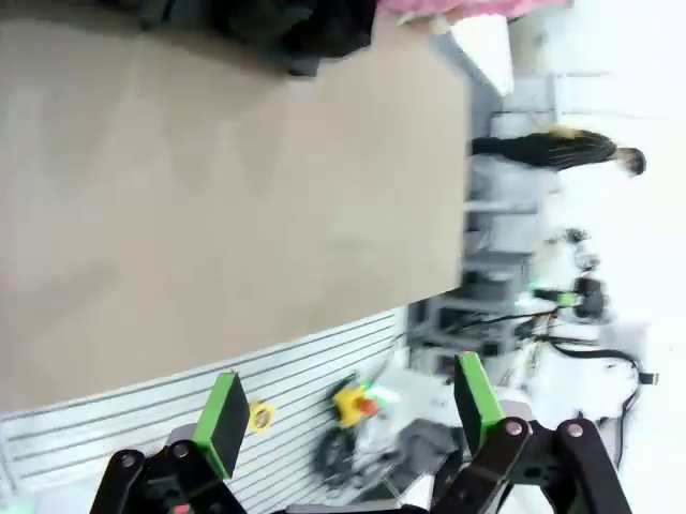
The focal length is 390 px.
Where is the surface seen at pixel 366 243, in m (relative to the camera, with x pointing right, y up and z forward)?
(0.039, 0.036, 0.688)

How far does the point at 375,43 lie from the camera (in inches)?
25.29

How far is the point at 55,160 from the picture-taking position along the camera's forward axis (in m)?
0.281

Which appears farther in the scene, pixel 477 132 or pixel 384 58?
pixel 477 132

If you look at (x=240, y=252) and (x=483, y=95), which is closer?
(x=240, y=252)

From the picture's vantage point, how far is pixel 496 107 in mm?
3802

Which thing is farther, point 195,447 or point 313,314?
point 313,314

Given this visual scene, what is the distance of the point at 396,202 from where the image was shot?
0.752 m

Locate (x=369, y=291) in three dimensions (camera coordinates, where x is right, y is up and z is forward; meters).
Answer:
(0.046, -0.051, 0.713)

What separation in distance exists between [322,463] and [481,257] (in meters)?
2.396

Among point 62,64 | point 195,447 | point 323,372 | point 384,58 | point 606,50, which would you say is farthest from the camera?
point 606,50

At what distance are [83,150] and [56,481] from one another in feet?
1.488

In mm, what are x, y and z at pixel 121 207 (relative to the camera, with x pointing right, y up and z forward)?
(-222, 57, 344)

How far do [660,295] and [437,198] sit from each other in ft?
10.095

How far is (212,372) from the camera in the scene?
0.614 metres

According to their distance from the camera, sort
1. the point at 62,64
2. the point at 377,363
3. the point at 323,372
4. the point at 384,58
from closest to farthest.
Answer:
the point at 62,64 → the point at 384,58 → the point at 323,372 → the point at 377,363

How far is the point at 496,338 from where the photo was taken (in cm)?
267.1

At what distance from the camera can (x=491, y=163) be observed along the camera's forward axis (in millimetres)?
3753

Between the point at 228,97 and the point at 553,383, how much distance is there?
9.109ft

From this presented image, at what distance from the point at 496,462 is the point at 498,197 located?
13.057 feet

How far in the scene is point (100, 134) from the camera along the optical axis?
31.4 centimetres

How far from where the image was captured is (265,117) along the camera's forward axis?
0.476 m

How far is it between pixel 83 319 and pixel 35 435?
9.54 inches
